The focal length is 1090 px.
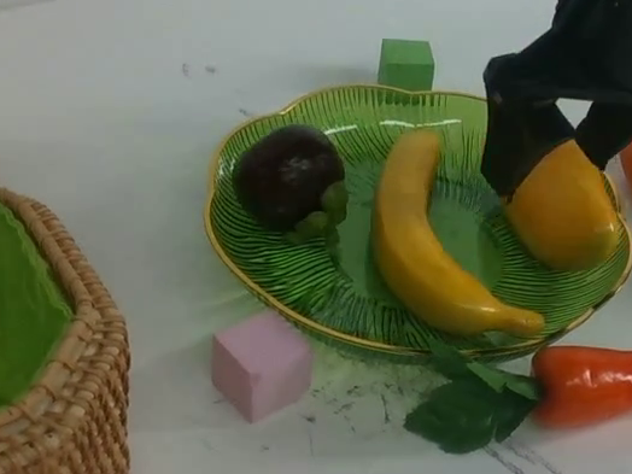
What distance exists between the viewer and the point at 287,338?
0.54m

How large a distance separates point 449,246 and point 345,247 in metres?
0.06

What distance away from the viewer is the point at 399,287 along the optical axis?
0.58 meters

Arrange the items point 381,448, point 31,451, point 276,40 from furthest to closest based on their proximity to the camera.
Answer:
point 276,40
point 381,448
point 31,451

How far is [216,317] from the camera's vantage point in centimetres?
59.3

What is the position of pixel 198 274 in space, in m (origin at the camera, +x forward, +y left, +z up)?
(0.618, 0.064, -0.020)

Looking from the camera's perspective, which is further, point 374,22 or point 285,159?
point 374,22

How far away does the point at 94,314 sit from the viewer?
41.9cm

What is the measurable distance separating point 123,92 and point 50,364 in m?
0.39

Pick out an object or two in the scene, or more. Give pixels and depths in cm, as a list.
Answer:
- green cube (405,64): 73.5 cm

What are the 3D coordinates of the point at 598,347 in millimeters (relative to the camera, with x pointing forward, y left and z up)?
(587, -155, -62)

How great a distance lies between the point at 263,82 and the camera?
0.78 m

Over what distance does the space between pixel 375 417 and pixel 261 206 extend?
0.14 metres

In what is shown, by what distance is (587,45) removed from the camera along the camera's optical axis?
0.49 metres

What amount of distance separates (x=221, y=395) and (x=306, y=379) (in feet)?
0.14

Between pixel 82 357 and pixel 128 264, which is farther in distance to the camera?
pixel 128 264

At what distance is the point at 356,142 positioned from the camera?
27.27 inches

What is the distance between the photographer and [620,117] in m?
0.55
